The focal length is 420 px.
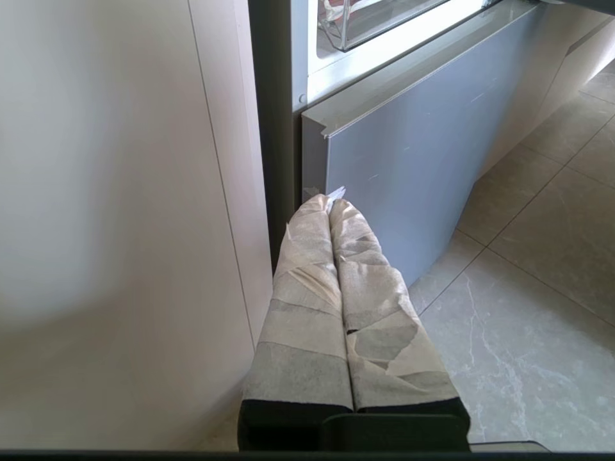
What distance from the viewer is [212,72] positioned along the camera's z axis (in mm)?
419

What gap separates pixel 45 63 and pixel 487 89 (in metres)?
0.735

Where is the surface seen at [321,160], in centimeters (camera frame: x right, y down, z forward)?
(1.6, -8.9, 53.1)

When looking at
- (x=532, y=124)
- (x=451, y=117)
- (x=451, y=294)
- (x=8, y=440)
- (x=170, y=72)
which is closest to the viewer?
(x=170, y=72)

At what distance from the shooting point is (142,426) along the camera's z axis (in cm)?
73.3

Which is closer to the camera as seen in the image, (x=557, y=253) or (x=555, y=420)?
(x=555, y=420)

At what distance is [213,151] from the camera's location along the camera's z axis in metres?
0.483

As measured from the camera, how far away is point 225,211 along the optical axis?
22.27 inches

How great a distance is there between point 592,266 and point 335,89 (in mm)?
1279

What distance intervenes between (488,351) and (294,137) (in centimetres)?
95.4

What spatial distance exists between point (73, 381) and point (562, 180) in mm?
1792

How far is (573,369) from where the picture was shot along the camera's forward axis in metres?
1.168

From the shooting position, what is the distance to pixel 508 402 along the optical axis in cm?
110.1

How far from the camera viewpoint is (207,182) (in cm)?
50.4

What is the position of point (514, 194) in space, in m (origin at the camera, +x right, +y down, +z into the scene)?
(0.790, -0.139, 1.630)

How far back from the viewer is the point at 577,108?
2.034 m

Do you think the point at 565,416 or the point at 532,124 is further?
the point at 532,124

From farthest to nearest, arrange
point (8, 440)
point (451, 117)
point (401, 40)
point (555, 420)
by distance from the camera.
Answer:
point (555, 420)
point (451, 117)
point (401, 40)
point (8, 440)

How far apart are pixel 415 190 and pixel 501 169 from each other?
1087mm

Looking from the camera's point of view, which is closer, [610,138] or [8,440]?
[8,440]

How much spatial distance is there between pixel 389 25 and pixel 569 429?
106.3cm

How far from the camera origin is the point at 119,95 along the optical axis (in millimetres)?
359

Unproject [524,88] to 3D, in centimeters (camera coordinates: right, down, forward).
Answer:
(64.9, -42.7, 127.9)
